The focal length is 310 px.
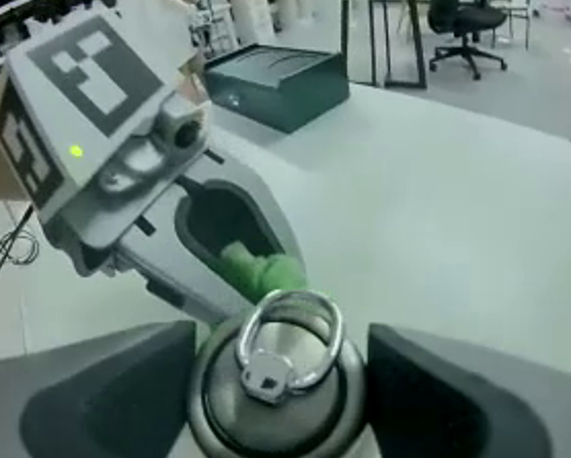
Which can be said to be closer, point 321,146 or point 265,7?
point 321,146

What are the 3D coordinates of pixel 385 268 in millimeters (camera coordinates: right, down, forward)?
(86, 35, 264)

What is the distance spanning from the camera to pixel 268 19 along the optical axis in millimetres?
3749

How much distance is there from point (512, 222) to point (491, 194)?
42mm

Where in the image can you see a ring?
(268, 374)

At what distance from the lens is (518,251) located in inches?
9.47

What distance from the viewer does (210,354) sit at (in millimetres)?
93

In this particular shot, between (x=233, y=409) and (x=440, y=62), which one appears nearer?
(x=233, y=409)

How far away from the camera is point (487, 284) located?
0.230 metres

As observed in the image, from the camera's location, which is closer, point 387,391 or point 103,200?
point 387,391

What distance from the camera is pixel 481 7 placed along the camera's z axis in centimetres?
204.1

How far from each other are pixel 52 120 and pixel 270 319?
0.357 feet

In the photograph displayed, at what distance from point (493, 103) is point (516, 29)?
2.168 metres

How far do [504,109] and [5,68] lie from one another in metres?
2.412

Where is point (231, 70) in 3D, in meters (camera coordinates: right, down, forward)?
(-0.096, -0.275, 0.490)

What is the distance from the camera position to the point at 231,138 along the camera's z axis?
18.34 inches

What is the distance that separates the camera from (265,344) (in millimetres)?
91

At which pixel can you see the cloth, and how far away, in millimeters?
[257,268], 174 millimeters

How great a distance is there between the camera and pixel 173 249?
153 millimetres
